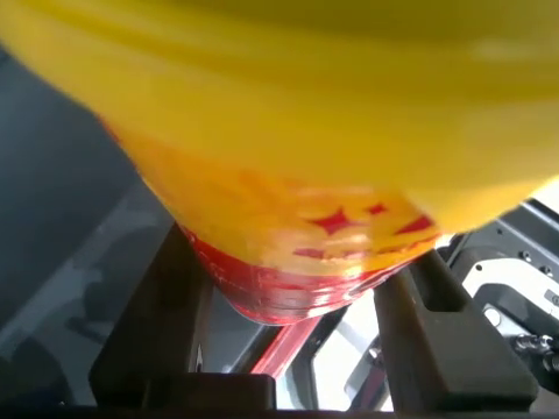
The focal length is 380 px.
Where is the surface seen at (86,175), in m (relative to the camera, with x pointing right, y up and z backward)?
(-0.133, 0.024, -0.254)

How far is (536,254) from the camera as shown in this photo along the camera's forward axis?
1.265 feet

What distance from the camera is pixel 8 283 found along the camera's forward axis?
22.9cm

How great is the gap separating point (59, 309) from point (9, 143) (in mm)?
119

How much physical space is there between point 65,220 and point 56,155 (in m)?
0.046

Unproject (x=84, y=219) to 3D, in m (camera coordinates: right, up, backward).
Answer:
(-0.131, -0.007, -0.248)

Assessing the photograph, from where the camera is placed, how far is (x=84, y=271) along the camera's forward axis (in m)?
0.237

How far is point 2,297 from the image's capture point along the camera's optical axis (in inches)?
8.89

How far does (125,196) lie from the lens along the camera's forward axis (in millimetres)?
257

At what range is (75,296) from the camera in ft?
0.751

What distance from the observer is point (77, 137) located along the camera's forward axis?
0.845 ft

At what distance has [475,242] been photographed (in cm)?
38.1

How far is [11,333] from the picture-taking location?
0.722ft

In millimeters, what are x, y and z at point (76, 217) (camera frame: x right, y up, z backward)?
(-137, -5, -248)
